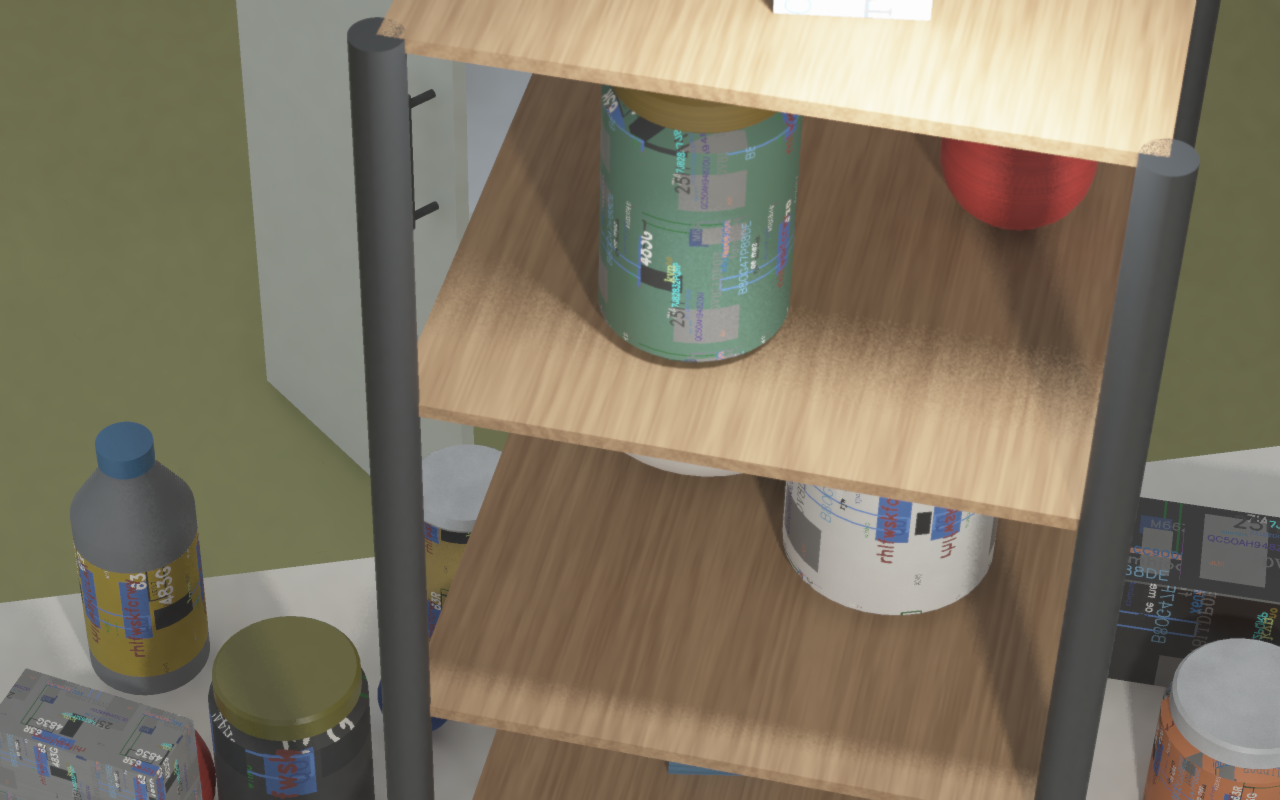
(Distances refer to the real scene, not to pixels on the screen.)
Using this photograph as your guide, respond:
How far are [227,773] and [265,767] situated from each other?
0.03 metres

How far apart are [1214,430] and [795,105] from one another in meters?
2.27

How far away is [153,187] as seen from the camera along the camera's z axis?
11.441 ft

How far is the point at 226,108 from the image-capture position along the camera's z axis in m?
3.59

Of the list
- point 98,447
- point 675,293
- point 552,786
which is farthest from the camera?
point 98,447

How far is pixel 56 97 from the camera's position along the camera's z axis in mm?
3603

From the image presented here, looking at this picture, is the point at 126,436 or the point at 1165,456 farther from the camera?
the point at 1165,456

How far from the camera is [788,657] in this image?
129.3 cm

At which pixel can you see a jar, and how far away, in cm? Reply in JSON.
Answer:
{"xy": [291, 714], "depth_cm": 154.0}

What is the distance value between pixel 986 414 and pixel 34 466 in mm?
2131

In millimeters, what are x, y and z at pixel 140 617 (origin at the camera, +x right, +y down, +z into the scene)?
(-266, 116, 1678)

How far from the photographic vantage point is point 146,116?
140.97 inches

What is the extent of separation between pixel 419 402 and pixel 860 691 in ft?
0.79

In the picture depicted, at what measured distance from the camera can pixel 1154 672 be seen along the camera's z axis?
1732 millimetres

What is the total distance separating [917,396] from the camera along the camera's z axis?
116.6cm

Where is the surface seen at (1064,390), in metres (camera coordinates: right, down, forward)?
(0.158, -0.004, 1.170)

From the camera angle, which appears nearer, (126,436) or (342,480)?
(126,436)

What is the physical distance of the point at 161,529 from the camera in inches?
64.86
